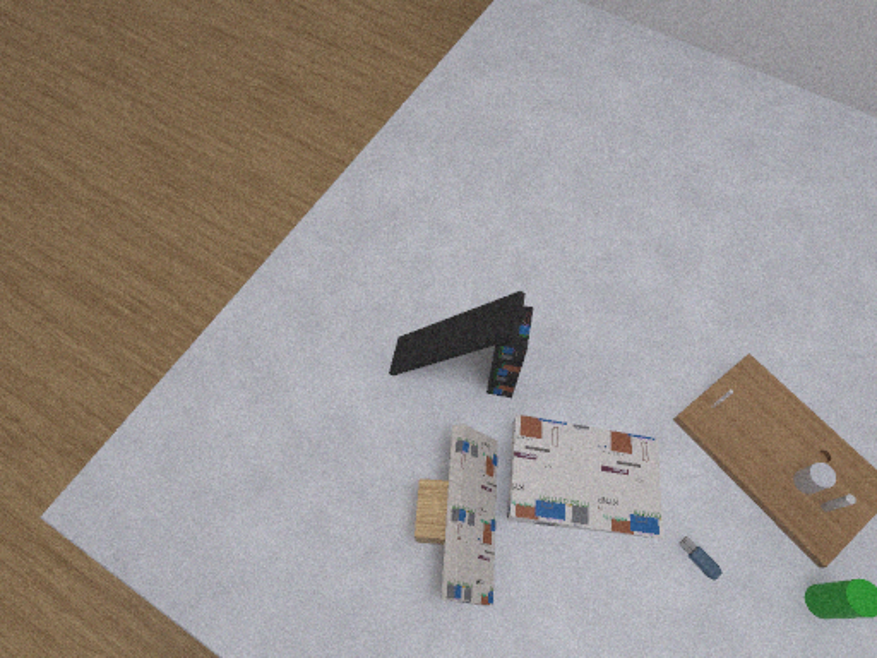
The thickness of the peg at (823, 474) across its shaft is 2.8 cm.
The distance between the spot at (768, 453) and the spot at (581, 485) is 22.6 cm.
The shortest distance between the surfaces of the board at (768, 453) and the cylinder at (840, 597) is 1.7 cm.
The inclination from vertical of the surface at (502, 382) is 0°.
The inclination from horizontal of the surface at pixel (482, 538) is 54°.
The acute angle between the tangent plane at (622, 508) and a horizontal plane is 11°.
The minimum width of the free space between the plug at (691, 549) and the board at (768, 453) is 8.8 cm.
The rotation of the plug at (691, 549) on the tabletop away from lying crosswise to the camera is 50°.
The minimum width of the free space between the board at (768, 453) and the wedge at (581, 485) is 3.1 cm.
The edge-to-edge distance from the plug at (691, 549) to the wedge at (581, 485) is 1.7 cm.
